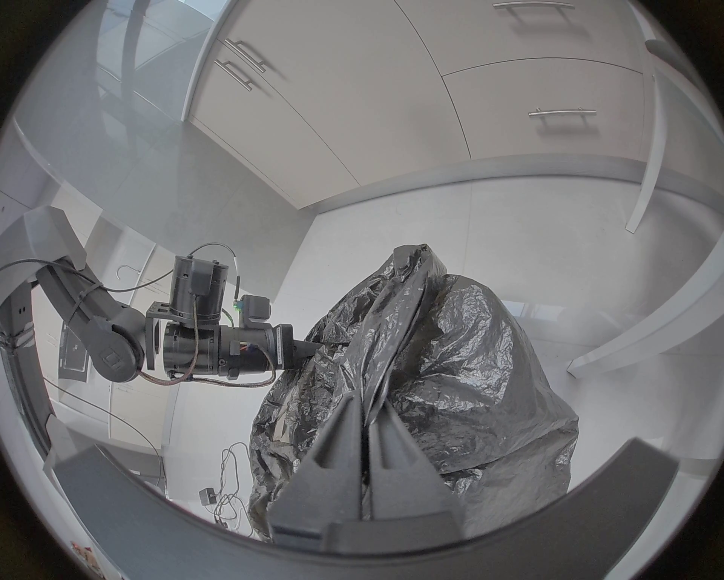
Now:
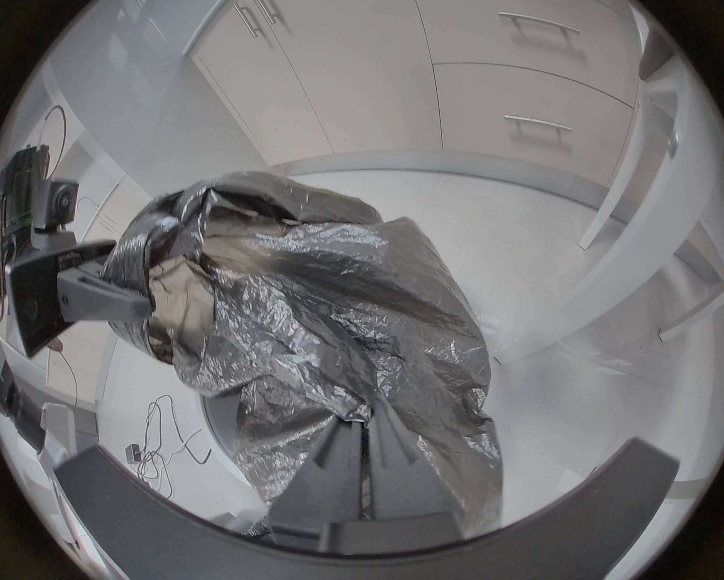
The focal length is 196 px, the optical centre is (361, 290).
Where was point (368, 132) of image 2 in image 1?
[391, 159]
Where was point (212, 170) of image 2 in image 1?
[245, 225]
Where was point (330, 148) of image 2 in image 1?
[356, 181]
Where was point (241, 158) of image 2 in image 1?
[271, 208]
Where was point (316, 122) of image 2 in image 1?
[336, 160]
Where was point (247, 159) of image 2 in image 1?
[276, 209]
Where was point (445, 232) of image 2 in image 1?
[495, 247]
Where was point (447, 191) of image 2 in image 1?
[485, 200]
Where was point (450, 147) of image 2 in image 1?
[478, 155]
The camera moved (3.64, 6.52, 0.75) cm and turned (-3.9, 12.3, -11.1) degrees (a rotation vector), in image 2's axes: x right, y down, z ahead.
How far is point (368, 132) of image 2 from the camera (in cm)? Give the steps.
In image 1: (391, 159)
Lens distortion: too large to triangulate
Depth ≈ 48.5 cm
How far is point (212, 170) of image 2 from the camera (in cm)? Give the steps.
In image 1: (245, 225)
Lens distortion: too large to triangulate
Depth ≈ 59.5 cm
